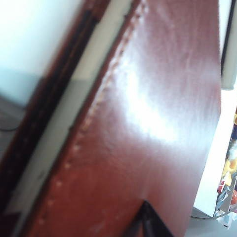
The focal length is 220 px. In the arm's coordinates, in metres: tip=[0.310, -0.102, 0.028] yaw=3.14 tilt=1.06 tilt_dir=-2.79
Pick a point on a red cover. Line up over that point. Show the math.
Red cover: pixel (150, 113)
Spot straight below the gripper: (92, 208)
Gap right in the image: about 0.007 m
Gap up in the image: about 0.042 m
Image right, in the arm's axes = (cos(yaw), sin(yaw)) = (cos(3.14), sin(3.14)) = (-1.000, 0.002)
Image up, in the arm's axes = (-sin(yaw), cos(yaw)) = (-0.002, -1.000)
Move = gap right * image right + gap up * image up = 0.007 * (-1.000, 0.002) + 0.042 * (-0.002, -1.000) = (-0.007, -0.042) m
Target = tip + move = (0.310, -0.102) + (-0.007, -0.042) = (0.303, -0.144) m
Distance to move = sqrt((-0.007)^2 + (-0.042)^2) = 0.043 m
Already lined up (within 0.02 m)? 0.043 >= 0.02, so no
